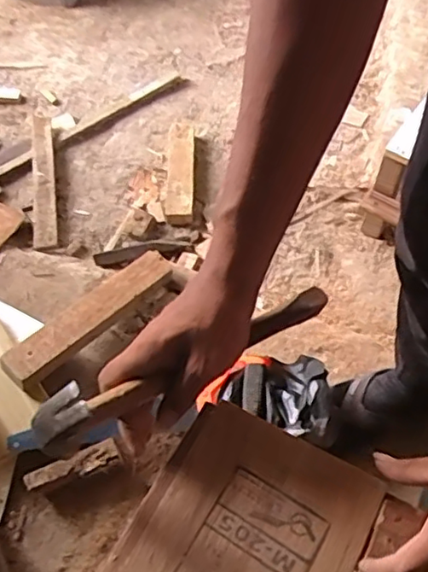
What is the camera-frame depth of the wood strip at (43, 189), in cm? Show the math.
Opposite edges: (39, 113), (46, 249)
Physical size parallel to the image plane ≈ 30.5 cm
Size in pixels = √((46 − 39)² + (249 − 113)²) = 136 px
Focal length ≈ 610 px
Distance from the camera = focal length × physical size / size in pixels = 610 × 30.5 / 136 = 136.8 cm
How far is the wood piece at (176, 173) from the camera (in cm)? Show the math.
Opposite edges: (180, 122), (176, 225)
Physical size parallel to the image plane ≈ 22.0 cm
Size in pixels = √((180 − 176)² + (225 − 122)²) = 103 px
Distance from the camera = focal length × physical size / size in pixels = 610 × 22.0 / 103 = 130.3 cm
